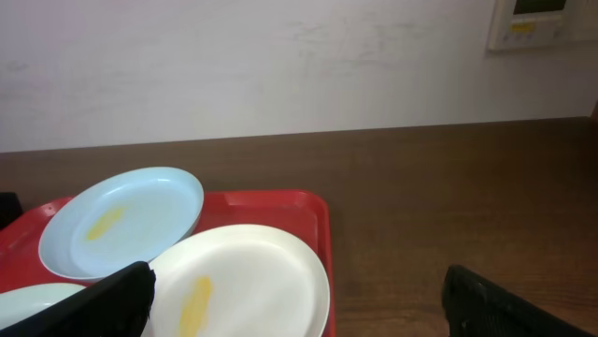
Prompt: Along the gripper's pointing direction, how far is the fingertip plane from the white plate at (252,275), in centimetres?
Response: approximately 16.1 centimetres

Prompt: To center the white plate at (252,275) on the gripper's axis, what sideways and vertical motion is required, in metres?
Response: 0.045 metres left; 0.156 metres down

